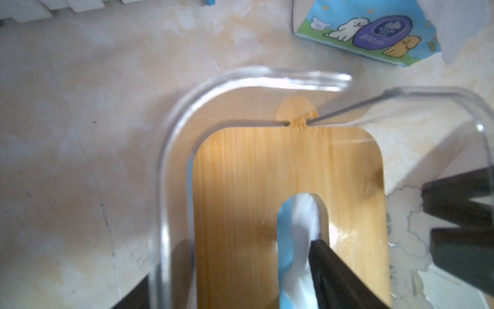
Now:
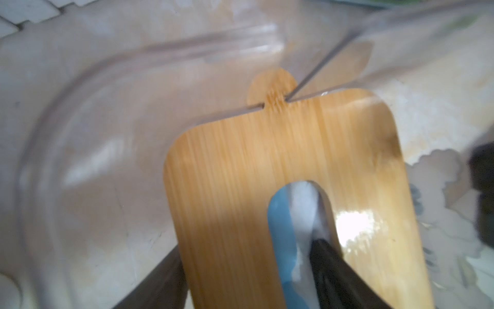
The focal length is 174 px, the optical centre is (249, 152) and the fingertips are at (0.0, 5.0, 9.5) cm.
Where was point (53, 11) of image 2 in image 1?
[45, 13]
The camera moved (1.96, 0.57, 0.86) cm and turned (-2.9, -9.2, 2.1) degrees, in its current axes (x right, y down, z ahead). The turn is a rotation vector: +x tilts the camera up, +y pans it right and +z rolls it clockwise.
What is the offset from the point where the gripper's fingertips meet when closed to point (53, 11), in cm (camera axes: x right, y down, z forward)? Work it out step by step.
Same point in image 1: (45, 13)
Lens distortion: small
Corrected for the turn = (45, 13) rotated by (2.9, 9.2, -2.1) degrees = (91, 28)
Shift in x = 91 − 53 = 38 px
Pixels from centre = 91 − 249 = -158 px
Depth = (focal length × move right − pixels from centre × move ahead) ÷ shift = (174 × 1.96 − (-158) × 0.86) ÷ 38 = (341.04 − (-135.88)) ÷ 38 = 476.92 ÷ 38 = 12.6 cm
Right of the camera ≈ -14.3 cm
Down from the camera ≈ -9.6 cm
Offset = (right, down, depth) − fingertips = (-14.3, -9.6, 12.6) − (0.0, 5.0, 9.5) = (-14.3, -14.6, 3.1) cm
Is that point where the fingertips would close? no
